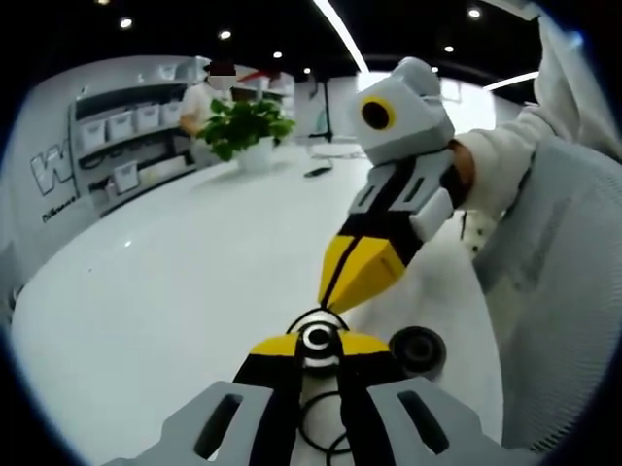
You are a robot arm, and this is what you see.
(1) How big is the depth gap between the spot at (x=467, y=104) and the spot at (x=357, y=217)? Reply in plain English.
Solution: Roughly 305.1cm.
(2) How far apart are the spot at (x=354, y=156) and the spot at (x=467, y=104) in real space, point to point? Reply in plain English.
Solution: ~510.3cm
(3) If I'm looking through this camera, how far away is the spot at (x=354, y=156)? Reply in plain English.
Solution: I'd estimate 90.2cm.
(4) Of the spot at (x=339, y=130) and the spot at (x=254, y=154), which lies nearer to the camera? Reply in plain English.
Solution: The spot at (x=254, y=154) is nearer.
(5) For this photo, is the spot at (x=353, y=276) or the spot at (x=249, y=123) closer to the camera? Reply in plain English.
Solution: That's the spot at (x=353, y=276).
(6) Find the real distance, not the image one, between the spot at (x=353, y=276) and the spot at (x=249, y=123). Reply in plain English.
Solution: roughly 67.1cm
